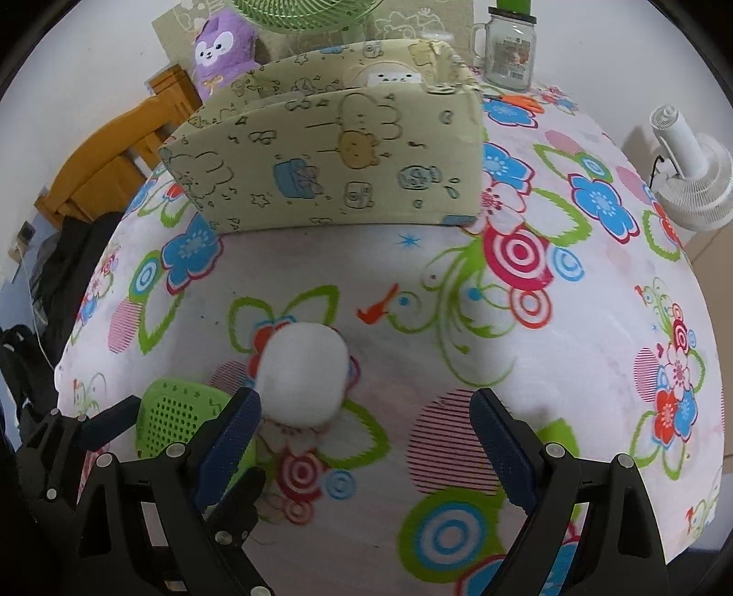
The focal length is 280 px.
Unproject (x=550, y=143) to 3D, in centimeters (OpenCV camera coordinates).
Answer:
(20.1, -18.4, 21.3)

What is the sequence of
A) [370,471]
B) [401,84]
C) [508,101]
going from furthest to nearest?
[508,101]
[370,471]
[401,84]

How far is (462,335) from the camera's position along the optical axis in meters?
0.147

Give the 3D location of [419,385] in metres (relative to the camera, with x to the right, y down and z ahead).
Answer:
(0.028, 0.037, 0.139)

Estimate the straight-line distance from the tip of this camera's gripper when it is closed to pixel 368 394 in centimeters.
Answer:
1.3

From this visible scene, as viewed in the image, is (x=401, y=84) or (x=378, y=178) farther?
(x=378, y=178)

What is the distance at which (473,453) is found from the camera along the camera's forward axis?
0.394 ft

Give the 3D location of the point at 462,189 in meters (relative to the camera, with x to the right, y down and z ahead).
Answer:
(0.055, -0.070, 0.141)

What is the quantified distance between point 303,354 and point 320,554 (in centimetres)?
11.1

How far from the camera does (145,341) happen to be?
18.0 centimetres

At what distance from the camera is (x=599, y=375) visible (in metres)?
0.121

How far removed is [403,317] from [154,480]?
0.457ft

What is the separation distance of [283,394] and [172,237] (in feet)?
0.700

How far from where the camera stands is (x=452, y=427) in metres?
0.127

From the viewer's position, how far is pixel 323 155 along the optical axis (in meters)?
0.131

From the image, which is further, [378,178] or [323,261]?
[323,261]

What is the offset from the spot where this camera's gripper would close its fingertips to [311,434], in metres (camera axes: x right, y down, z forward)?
(-0.029, 0.027, 0.007)

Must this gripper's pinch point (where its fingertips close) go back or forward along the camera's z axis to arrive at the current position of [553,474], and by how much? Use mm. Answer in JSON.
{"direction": "back", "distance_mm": 74}

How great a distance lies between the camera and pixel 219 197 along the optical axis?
0.164 m

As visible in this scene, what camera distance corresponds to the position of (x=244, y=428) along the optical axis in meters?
0.092

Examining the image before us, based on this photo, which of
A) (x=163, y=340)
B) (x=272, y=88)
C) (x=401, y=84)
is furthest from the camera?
(x=272, y=88)

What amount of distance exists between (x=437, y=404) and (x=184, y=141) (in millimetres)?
208

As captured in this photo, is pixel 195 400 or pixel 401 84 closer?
pixel 401 84

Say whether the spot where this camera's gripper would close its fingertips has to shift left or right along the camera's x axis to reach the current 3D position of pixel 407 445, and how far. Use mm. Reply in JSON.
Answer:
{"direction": "right", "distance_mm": 20}

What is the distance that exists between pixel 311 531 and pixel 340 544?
1.7 cm

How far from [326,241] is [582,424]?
198mm

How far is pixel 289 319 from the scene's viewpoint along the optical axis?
0.167 metres
